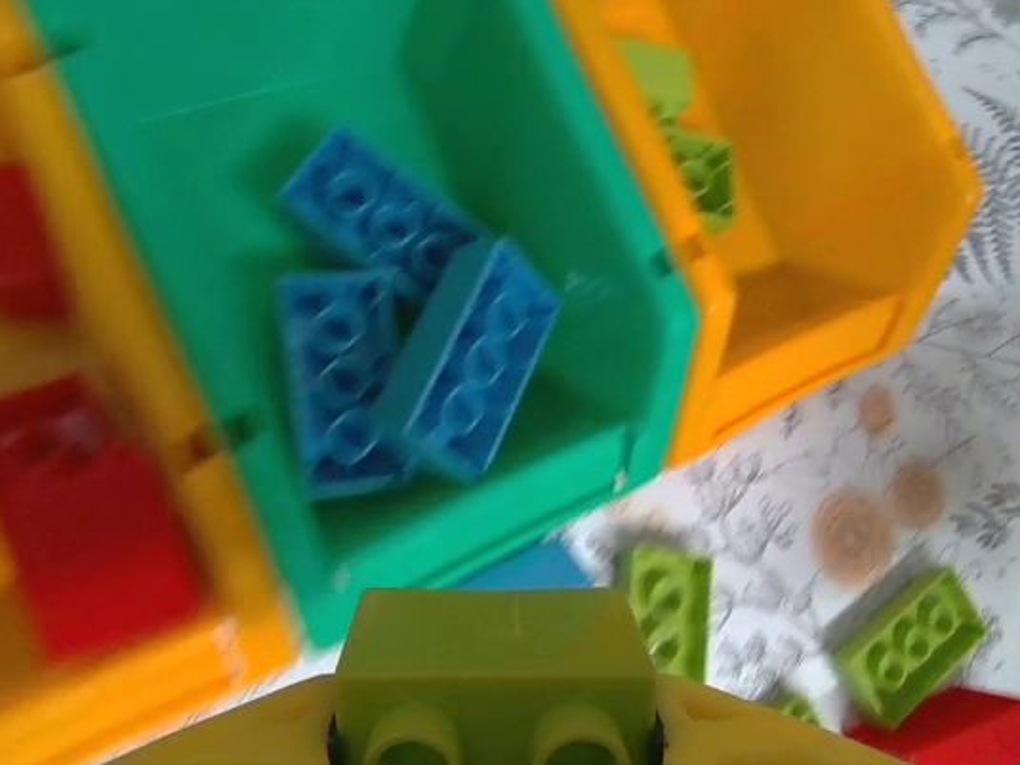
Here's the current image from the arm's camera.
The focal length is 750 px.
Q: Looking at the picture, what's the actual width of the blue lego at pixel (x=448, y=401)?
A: 3.6cm
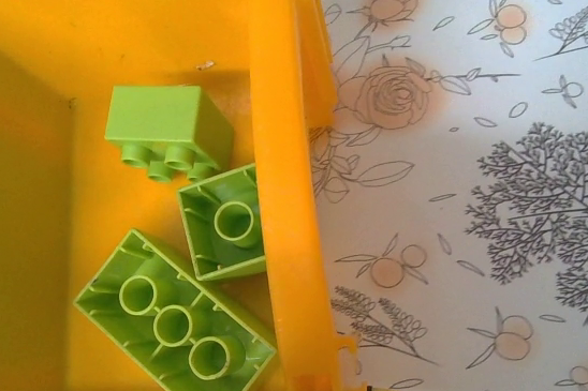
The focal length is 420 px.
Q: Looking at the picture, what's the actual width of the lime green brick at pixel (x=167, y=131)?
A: 4.2cm
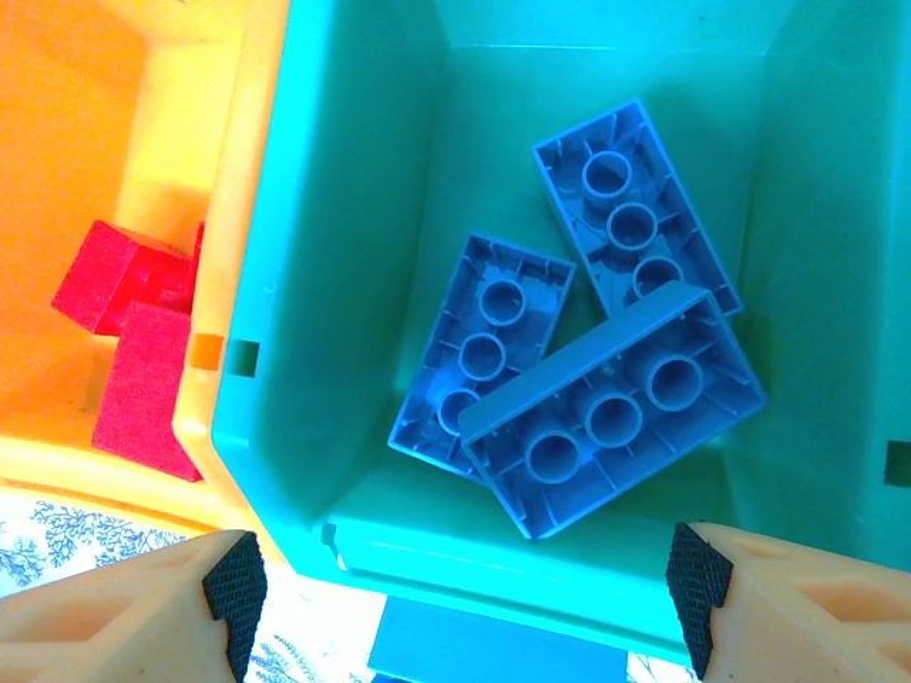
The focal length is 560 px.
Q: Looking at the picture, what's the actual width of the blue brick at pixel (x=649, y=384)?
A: 3.5cm
